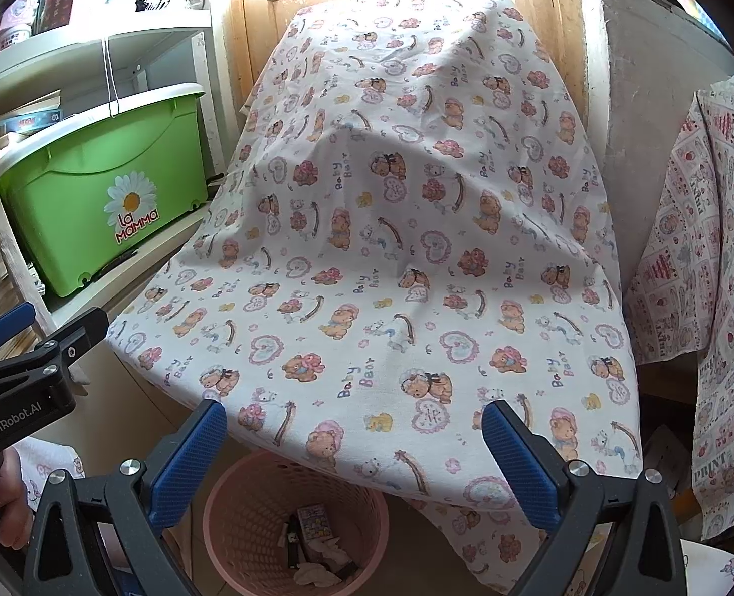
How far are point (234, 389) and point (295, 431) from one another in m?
0.066

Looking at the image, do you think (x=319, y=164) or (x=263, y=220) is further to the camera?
(x=263, y=220)

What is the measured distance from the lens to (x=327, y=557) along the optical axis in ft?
1.277

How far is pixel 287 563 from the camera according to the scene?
1.248ft

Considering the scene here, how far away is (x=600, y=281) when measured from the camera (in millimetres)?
281

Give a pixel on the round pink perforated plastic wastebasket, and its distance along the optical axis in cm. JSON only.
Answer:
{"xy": [250, 522], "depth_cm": 36.4}

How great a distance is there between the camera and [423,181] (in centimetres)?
28.5

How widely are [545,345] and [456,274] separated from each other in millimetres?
121

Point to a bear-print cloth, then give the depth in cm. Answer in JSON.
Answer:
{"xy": [405, 256], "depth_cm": 32.5}

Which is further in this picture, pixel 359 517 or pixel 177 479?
pixel 359 517

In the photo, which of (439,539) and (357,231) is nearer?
(357,231)

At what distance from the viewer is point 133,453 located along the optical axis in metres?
0.404

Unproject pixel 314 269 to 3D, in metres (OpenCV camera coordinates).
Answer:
(-0.061, -0.033, 0.354)

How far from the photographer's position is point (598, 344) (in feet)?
0.737

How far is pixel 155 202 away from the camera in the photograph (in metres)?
0.450

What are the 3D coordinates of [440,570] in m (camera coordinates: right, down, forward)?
(0.133, 0.461, 0.359)

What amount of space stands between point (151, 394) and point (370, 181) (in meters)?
0.524

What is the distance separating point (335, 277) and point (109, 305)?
37.4 centimetres

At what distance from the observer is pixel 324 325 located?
274 millimetres
